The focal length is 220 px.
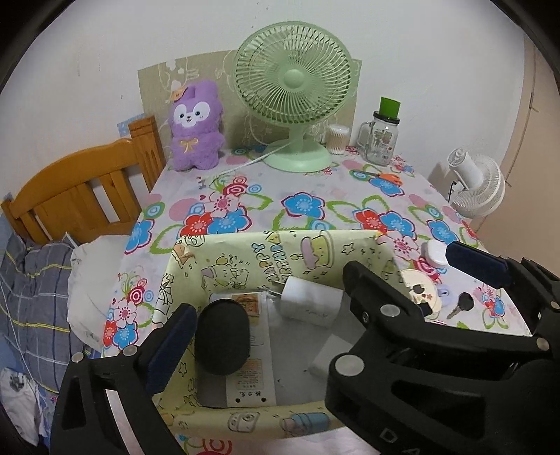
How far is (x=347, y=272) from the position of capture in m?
0.11

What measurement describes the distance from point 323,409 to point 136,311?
0.821 feet

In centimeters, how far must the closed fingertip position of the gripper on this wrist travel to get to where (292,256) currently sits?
7.7

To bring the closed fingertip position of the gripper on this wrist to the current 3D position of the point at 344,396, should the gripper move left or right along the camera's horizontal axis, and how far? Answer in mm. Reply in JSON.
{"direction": "right", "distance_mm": 17}

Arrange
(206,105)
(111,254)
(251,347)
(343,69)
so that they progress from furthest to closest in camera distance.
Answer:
(206,105) > (111,254) > (343,69) > (251,347)

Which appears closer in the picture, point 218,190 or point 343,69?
point 343,69

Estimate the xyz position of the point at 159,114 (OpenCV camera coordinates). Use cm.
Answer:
(-32.6, -34.7, 42.7)

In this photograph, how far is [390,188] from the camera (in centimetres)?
43.5

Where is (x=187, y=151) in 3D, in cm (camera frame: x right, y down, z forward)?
(-21.9, -21.4, 42.8)

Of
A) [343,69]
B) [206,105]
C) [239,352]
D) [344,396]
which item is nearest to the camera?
[344,396]

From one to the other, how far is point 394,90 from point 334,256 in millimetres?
634

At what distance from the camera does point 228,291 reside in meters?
0.23

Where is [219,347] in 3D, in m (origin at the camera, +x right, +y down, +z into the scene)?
(-0.054, 0.088, 0.166)

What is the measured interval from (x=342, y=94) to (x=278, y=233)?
1.021 feet

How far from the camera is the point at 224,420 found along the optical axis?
0.294ft

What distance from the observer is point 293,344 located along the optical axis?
20.9 centimetres

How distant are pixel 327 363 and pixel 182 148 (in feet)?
1.62

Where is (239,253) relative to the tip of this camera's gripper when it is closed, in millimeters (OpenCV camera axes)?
(-39, -26, 64)

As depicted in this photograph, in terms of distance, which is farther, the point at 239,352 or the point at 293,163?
the point at 293,163

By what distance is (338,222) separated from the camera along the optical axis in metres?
0.35

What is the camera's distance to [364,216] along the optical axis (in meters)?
0.36

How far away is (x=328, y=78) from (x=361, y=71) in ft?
0.98

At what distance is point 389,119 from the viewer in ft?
1.38

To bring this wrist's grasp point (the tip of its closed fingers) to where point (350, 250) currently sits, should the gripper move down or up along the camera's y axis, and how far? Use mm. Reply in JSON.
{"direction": "up", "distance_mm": 29}

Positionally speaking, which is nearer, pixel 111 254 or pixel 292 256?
pixel 292 256

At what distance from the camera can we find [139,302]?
0.23 metres

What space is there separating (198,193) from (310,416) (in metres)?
0.41
